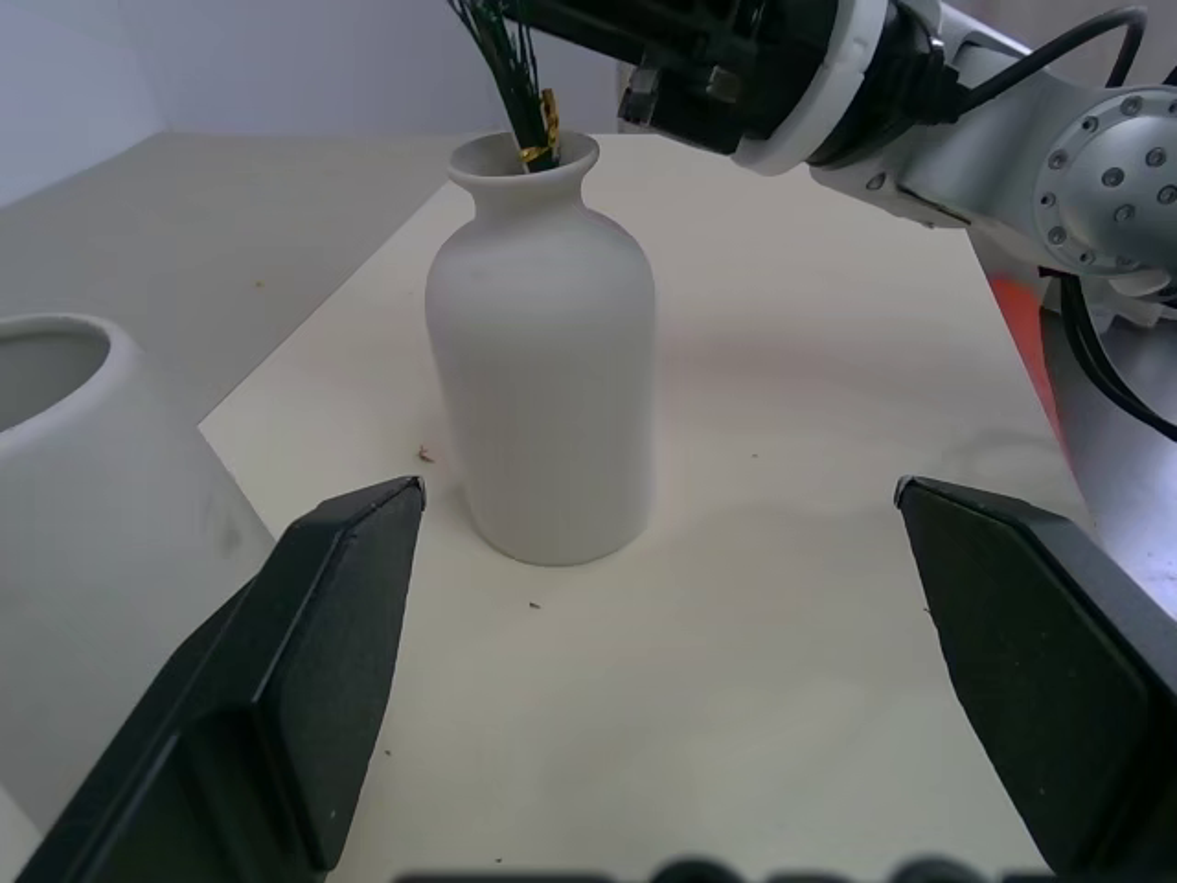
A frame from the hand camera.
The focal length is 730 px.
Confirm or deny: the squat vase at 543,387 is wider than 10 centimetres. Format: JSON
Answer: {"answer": false}
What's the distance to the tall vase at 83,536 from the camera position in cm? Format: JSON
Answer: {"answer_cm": 12.5}
